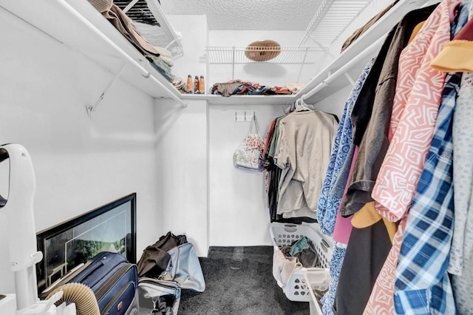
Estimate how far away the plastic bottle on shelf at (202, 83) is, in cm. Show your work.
Endpoints: (201, 75), (202, 93)
Actual size ≈ 18.2 cm
Size in the image = √((202 − 201)² + (93 − 75)²) = 18 px
Focal length ≈ 190 px
Depth = focal length × actual size / size in the image = 190 × 18.2 / 18 = 192.1 cm
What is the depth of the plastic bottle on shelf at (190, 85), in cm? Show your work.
Endpoints: (189, 74), (189, 93)
Actual size ≈ 18.8 cm
Size in the image = 93 − 74 = 19 px
Depth = focal length × actual size / size in the image = 190 × 18.8 / 19 = 188.0 cm
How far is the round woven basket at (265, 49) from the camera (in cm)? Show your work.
Endpoints: (244, 53), (281, 48)
Actual size ≈ 35.7 cm
Size in the image = √((281 − 244)² + (53 − 48)²) = 37 px
Depth = focal length × actual size / size in the image = 190 × 35.7 / 37 = 183.3 cm
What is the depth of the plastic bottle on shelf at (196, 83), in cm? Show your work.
Endpoints: (196, 75), (196, 93)
Actual size ≈ 18.1 cm
Size in the image = 93 − 75 = 18 px
Depth = focal length × actual size / size in the image = 190 × 18.1 / 18 = 191.1 cm
